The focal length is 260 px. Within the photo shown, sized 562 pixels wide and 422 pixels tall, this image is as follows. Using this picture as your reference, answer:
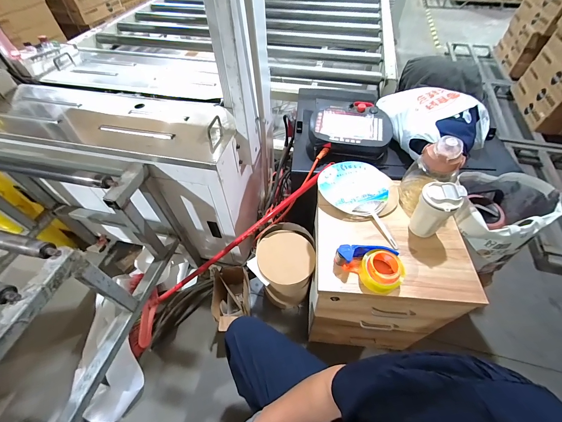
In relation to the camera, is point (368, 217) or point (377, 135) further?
point (377, 135)

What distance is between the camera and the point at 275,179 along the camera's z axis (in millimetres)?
1292

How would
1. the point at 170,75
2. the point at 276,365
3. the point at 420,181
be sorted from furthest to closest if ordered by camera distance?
the point at 170,75 > the point at 420,181 > the point at 276,365

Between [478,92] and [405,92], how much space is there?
0.277 m

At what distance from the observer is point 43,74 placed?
1.098 m

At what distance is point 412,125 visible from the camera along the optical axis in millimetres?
851

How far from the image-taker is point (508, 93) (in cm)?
211.3

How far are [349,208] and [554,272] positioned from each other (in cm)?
135.7

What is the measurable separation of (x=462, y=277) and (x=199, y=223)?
0.860 meters

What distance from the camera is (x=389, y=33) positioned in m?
1.307

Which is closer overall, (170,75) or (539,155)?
(170,75)

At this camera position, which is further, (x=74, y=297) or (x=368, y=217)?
(x=74, y=297)

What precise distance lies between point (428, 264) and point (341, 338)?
0.464m

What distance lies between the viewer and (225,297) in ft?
3.416

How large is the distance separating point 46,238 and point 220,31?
1285mm

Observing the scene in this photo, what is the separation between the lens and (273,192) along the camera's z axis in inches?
49.99

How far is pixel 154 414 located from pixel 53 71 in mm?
1446

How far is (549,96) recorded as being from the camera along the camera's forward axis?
5.408ft

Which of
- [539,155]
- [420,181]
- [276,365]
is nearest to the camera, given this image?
[276,365]

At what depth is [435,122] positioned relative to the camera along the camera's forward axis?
2.692ft

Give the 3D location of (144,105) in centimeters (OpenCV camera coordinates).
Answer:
(-49.5, -38.4, 92.8)

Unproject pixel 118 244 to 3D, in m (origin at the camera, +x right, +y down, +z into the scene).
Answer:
(-0.859, 0.176, 1.350)

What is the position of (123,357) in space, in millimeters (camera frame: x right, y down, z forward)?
(-595, 556, 968)
